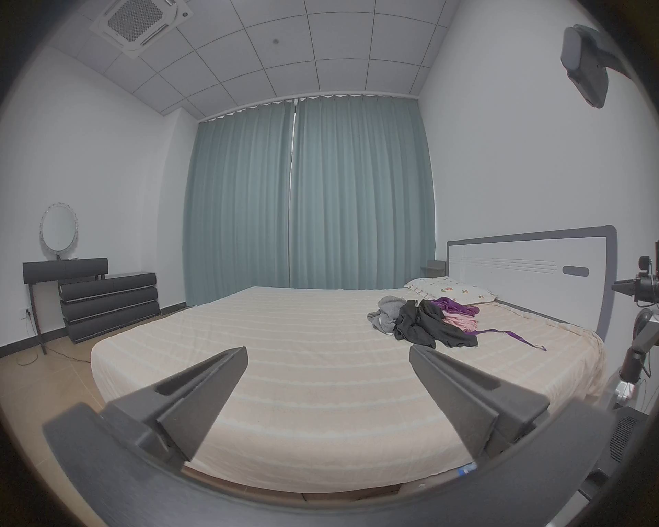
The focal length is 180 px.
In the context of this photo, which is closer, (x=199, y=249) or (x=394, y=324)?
(x=394, y=324)

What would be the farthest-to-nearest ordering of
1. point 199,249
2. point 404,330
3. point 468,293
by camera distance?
point 199,249, point 468,293, point 404,330

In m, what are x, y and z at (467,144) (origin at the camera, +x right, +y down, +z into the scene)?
(1.179, -1.013, 1.094)

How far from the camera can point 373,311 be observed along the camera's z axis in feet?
3.226

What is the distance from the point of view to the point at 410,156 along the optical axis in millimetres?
1825

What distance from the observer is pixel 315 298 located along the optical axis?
1.298 m

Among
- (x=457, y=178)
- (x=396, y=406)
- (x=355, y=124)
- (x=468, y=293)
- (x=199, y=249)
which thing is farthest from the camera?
(x=199, y=249)

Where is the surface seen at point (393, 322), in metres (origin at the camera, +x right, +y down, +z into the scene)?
(0.267, 0.243, 0.696)

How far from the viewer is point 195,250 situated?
6.813 ft

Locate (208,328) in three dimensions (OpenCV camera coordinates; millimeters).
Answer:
(-534, 287, 672)

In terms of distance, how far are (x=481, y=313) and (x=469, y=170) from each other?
1.180 metres

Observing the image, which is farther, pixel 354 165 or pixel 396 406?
pixel 354 165

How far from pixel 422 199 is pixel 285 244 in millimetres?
1664

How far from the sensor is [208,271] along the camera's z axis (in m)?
2.073

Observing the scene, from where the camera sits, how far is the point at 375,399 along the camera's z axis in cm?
34.1

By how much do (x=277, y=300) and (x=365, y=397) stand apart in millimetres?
965

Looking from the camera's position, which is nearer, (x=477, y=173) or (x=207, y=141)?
(x=477, y=173)

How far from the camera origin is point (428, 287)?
1242 mm

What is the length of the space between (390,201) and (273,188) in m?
1.357

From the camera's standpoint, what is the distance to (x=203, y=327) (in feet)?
2.204

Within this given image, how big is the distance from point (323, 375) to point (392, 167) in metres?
2.148

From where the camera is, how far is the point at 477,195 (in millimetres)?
1110

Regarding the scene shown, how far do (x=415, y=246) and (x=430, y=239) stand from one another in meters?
0.207
